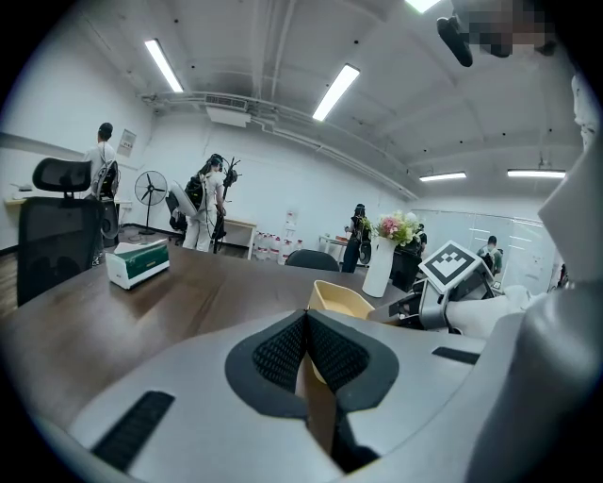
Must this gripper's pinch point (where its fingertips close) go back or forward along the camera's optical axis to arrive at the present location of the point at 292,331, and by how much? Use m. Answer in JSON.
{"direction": "back", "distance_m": 0.025}

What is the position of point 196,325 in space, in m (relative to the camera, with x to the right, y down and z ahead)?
(-0.189, 0.153, 0.198)

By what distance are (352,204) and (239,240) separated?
119.50 inches

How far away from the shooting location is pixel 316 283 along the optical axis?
0.274 m

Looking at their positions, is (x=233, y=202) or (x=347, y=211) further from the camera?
(x=347, y=211)

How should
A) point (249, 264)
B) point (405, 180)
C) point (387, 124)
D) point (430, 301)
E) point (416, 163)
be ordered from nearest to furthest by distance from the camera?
point (430, 301) < point (249, 264) < point (387, 124) < point (416, 163) < point (405, 180)

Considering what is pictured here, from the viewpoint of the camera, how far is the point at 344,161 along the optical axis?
3.172 metres

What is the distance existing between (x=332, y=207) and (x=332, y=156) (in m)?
1.247

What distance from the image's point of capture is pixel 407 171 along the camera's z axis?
9.858 ft

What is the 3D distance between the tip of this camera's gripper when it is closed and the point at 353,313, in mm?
207

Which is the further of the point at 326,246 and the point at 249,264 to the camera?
the point at 326,246

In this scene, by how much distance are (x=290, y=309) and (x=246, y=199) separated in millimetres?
3109

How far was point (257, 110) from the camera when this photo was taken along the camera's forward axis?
89.24 inches

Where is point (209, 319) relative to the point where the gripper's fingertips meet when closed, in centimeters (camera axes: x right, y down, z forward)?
(-18.6, 9.8, 11.5)

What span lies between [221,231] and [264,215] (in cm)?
128.6

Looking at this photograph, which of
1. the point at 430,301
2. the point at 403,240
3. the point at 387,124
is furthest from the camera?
the point at 387,124

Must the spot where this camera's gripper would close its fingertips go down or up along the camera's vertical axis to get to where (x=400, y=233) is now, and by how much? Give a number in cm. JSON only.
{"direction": "up", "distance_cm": 7.8}

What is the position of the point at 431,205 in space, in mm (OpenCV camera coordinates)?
(4020, -1105, 3489)

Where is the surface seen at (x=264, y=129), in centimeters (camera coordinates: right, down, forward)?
(-79.8, -233.1, 250.0)

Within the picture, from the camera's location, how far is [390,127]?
8.050 feet

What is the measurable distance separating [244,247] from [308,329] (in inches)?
130.52

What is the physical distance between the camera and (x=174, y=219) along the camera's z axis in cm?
219.7

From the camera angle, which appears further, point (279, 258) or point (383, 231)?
point (279, 258)

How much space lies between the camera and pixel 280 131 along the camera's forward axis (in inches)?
98.19

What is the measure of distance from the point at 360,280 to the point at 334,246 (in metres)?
3.146

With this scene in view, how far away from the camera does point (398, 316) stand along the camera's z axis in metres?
0.161

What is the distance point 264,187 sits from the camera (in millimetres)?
3050
